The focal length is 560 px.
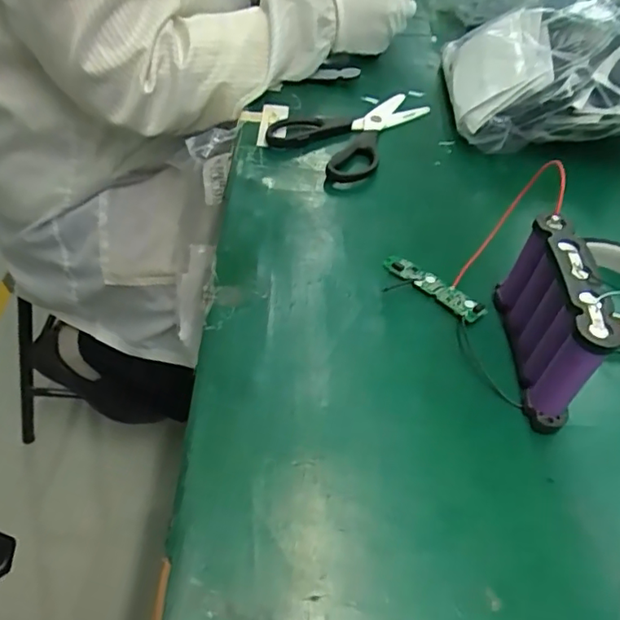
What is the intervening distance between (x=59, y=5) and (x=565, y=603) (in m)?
0.570

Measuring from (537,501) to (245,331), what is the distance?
0.657 feet

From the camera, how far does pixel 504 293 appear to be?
1.322 ft

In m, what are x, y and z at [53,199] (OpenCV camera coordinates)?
(-0.317, -0.137, 0.691)

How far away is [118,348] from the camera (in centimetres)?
85.3

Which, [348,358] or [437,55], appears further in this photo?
[437,55]

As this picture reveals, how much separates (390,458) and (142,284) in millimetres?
515

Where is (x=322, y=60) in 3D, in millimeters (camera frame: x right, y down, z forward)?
(14, -289, 647)

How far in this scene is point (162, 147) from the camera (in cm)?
60.7

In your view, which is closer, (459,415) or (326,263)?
(459,415)

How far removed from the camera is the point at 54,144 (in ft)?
2.179

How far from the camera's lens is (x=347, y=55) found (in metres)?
0.670

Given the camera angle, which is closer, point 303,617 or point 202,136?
point 303,617

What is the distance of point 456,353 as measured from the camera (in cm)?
37.6

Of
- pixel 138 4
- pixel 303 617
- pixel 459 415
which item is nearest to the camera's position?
pixel 303 617

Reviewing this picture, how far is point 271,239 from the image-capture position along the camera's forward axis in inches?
17.04

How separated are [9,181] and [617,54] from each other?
2.264ft

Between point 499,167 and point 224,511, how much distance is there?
1.339ft

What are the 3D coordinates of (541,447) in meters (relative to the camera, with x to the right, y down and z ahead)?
(0.136, 0.081, 0.329)

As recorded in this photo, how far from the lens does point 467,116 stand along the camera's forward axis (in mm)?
551

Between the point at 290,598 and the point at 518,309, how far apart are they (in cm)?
23.5

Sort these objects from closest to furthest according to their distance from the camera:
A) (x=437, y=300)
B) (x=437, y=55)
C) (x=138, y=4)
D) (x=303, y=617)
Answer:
1. (x=303, y=617)
2. (x=437, y=300)
3. (x=138, y=4)
4. (x=437, y=55)

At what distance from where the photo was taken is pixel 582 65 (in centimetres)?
51.0
